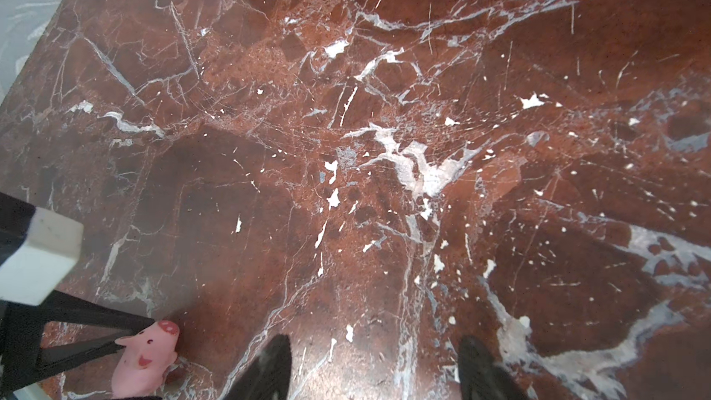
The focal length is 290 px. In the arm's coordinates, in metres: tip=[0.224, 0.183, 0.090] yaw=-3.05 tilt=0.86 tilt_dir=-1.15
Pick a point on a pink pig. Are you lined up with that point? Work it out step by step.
Pink pig: at (149, 354)
Going straight down, the gripper lands at: (416, 323)
Gap right in the picture ≈ -0.179 m
Gap up in the picture ≈ -0.021 m
Picture right, in the arm's axes = (cos(yaw), sin(yaw)) = (cos(-3.05), sin(-3.05)) = (-0.996, -0.091)
Picture up, in the arm's axes = (-sin(yaw), cos(yaw)) = (0.091, -0.996)
Move = gap right * picture right + gap up * picture up = -0.179 * (-0.996, -0.091) + (-0.021) * (0.091, -0.996) = (0.176, 0.037) m
New position = tip + move = (0.224, 0.183) + (0.176, 0.037) = (0.400, 0.220) m
Distance to move = sqrt(0.176^2 + 0.037^2) = 0.180 m
Lined up (within 0.02 m)? 0.180 >= 0.02, so no
